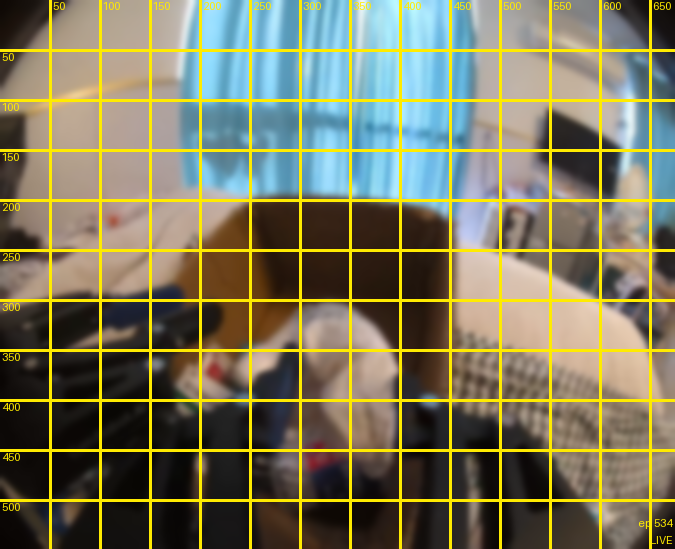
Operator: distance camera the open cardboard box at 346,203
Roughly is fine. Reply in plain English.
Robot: The open cardboard box at 346,203 appears at a camera distance of 9 in.
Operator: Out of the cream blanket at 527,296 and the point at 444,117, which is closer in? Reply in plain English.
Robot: The nearer to the camera, of the cream blanket at 527,296 and the point at 444,117, is the cream blanket at 527,296.
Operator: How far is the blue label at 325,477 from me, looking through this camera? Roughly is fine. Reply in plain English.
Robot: The depth of the blue label at 325,477 is 6 in.
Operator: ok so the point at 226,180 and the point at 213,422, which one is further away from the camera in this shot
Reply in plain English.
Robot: For the point at 226,180 versus the point at 213,422, the deeper object is the point at 226,180.
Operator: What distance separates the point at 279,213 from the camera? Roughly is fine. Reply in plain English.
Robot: The estimated depth of the point at 279,213 from the camera is 11 in.
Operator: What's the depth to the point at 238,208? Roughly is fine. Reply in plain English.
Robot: The distance between the lens and the point at 238,208 is 10 in.
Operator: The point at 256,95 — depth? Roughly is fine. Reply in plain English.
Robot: The camera sees the point at 256,95 at a depth of 36 in.
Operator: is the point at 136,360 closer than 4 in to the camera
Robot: yes
